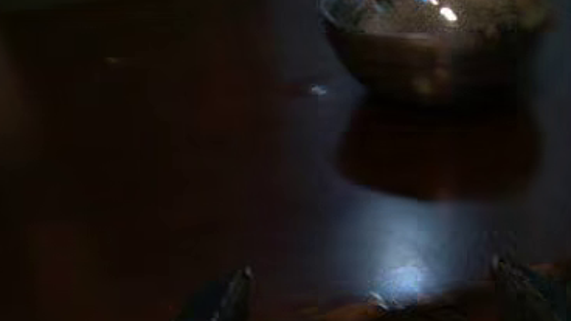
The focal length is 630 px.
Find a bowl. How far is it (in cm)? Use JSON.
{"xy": [436, 22], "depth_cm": 46.0}
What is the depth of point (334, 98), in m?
0.435
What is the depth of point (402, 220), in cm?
31.3
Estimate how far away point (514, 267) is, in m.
0.105
